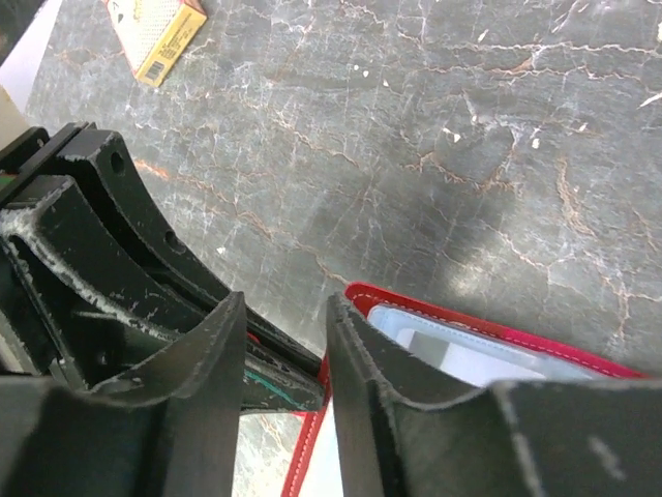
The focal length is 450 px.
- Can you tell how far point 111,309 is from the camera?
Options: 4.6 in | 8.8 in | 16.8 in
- 4.6 in
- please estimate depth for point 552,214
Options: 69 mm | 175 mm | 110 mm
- 175 mm
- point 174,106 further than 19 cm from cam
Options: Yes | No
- Yes
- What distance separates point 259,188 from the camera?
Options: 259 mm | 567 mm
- 259 mm
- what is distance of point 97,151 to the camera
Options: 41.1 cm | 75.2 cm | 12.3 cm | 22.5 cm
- 12.3 cm
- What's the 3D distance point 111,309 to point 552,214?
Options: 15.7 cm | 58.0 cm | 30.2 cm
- 15.7 cm
